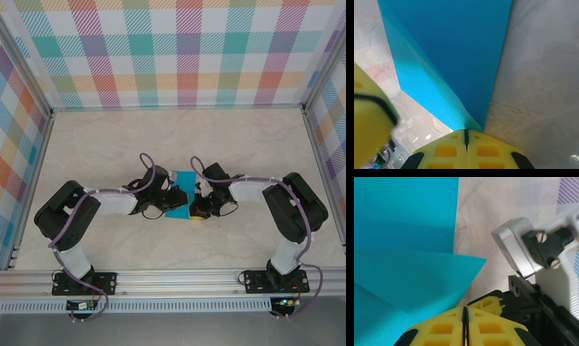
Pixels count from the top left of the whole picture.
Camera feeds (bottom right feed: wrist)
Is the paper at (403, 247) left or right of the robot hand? Left
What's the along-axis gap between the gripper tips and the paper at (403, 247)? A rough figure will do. 2 cm
